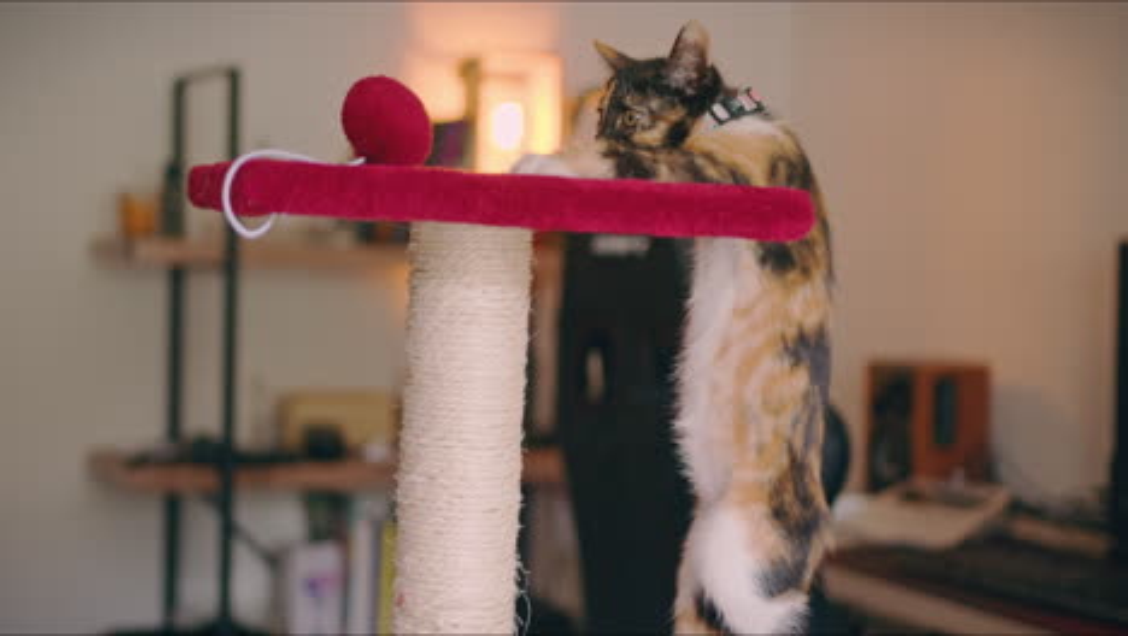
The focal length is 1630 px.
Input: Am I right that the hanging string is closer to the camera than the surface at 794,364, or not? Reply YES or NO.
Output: YES.
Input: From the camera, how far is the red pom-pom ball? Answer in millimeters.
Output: 1195 millimetres.
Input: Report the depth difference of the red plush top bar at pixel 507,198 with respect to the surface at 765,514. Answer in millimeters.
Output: -171 millimetres.
